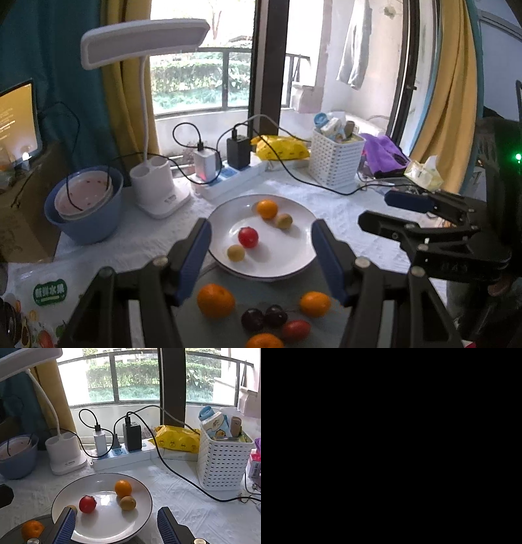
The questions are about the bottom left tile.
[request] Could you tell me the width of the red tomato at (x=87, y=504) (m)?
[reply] 0.030 m
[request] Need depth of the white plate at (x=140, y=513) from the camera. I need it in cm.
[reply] 27.2 cm
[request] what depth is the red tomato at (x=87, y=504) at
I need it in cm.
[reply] 27.9 cm
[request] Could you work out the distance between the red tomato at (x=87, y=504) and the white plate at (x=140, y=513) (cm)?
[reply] 9.2 cm
